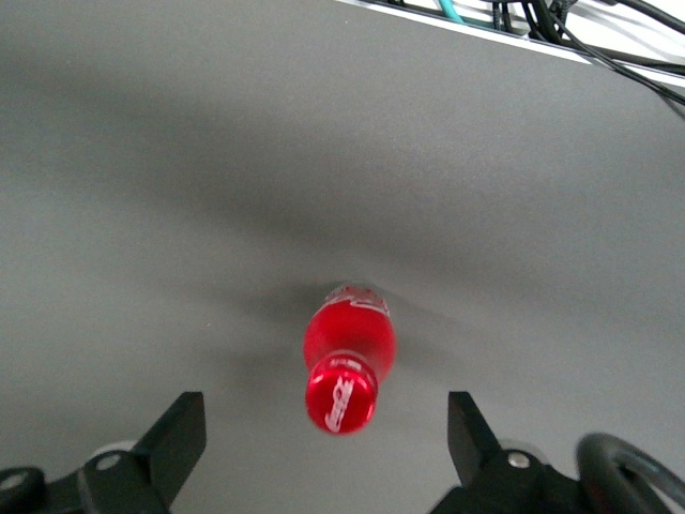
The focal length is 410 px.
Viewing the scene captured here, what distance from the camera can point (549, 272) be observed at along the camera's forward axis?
32.9 centimetres

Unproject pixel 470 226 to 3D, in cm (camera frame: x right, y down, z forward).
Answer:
(9.8, -2.5, 32.9)

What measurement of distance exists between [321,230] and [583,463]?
0.890 ft

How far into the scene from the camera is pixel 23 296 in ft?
1.12

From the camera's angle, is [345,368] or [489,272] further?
[489,272]

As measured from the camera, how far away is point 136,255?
338 mm

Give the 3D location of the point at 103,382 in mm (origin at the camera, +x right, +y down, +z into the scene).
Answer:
(-206, 106, 344)

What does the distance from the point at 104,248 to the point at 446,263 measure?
28.1 cm

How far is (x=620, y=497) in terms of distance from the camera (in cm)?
8.2

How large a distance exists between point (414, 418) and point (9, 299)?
1.157ft

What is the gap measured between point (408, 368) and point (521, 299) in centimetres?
10.7

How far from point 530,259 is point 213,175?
0.26 metres

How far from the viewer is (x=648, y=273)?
0.33m

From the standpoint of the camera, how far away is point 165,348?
34.1cm

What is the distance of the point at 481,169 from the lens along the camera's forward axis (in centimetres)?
32.7

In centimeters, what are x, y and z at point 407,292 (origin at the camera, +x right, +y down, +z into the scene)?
(4.8, 2.9, 33.3)

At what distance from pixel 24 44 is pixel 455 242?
1.261 feet

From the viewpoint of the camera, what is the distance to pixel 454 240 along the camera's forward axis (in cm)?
33.0

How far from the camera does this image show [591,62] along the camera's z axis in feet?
1.05

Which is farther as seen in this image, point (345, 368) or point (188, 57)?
point (188, 57)
